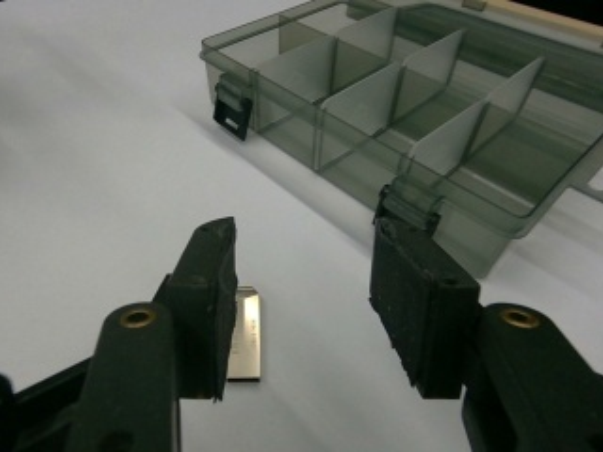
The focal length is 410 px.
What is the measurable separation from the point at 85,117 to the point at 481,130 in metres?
0.23

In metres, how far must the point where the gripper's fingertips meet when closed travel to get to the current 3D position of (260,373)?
0.06

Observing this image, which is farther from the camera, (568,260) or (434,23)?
(434,23)

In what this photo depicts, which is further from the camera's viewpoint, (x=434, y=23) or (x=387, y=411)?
(x=434, y=23)

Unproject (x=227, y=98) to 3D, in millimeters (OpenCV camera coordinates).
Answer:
(-42, -71, 226)

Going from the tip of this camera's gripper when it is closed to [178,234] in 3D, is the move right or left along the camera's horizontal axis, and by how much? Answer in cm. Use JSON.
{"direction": "left", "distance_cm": 5.8}

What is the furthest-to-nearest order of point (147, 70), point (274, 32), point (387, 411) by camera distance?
point (147, 70) → point (274, 32) → point (387, 411)

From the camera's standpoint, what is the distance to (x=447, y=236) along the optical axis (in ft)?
0.58

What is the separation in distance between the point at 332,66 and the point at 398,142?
6.4 cm

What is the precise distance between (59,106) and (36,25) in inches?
5.65

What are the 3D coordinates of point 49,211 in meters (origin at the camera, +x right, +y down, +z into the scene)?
(-0.125, -0.007, 0.194)

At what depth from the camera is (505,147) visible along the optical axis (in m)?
0.21

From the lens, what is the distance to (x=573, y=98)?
0.24 meters

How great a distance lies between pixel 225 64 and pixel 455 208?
144 mm

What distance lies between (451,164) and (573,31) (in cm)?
22.0

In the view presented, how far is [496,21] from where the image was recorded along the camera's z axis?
36.3 centimetres

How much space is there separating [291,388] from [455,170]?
0.482 ft

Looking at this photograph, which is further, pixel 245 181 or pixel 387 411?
pixel 245 181

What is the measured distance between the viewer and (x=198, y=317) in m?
0.07

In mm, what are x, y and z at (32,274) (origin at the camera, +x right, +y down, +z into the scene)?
(-117, 21, 169)

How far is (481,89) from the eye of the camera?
0.903 ft

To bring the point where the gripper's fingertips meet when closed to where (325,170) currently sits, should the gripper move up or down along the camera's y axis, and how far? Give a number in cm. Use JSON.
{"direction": "up", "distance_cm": 3.7}

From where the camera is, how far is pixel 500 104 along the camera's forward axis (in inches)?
8.86

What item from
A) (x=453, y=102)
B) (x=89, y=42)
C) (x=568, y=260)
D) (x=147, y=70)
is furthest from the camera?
(x=89, y=42)

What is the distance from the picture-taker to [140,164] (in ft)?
0.72

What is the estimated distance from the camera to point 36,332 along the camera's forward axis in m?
0.15

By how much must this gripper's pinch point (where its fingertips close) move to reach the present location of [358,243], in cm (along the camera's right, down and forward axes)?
(2.6, 0.0, 7.9)
